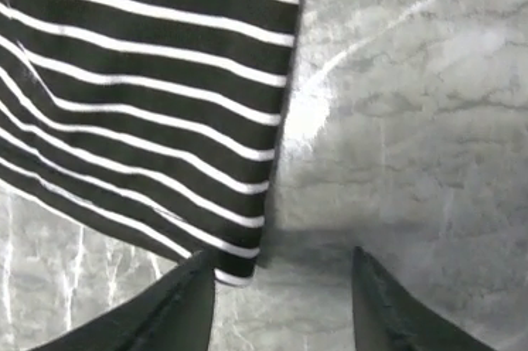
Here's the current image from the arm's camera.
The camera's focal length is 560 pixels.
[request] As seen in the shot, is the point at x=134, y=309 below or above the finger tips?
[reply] Below.
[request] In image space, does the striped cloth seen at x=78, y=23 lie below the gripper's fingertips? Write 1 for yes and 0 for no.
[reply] 0.
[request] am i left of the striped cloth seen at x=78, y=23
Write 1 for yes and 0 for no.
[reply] 0
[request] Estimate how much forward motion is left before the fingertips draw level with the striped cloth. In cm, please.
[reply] 4.8 centimeters.
